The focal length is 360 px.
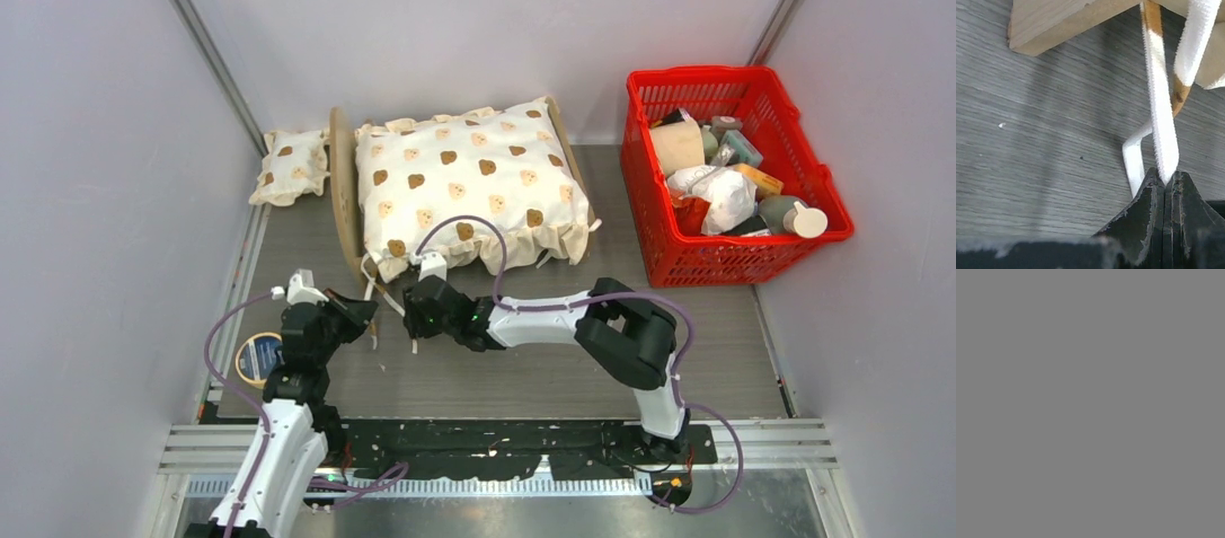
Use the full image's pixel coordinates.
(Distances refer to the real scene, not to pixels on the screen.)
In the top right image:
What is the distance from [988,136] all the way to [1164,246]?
14.4cm

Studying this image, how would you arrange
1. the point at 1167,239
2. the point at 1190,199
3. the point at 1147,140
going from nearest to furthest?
the point at 1167,239 < the point at 1190,199 < the point at 1147,140

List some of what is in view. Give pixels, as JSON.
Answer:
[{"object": "white tie", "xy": [1157, 99]}]

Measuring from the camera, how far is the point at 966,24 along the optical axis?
0.20 meters

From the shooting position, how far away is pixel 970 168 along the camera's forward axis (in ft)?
0.65

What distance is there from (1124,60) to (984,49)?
3.61 inches

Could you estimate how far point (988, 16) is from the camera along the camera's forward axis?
208mm

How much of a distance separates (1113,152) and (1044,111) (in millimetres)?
53

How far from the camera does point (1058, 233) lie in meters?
0.22

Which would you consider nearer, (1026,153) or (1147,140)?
(1026,153)

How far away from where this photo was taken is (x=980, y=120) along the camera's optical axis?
202mm

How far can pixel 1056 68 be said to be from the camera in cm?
22.6

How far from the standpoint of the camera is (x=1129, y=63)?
10.09 inches

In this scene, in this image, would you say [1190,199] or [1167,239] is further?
[1190,199]

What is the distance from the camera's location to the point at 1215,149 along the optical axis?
11.77 inches

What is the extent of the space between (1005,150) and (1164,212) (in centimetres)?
12.8

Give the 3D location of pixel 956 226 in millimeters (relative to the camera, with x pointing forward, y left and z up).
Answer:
(192, 62, -44)

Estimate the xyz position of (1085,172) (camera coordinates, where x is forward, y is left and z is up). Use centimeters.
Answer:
(23.1, 0.2, -2.4)
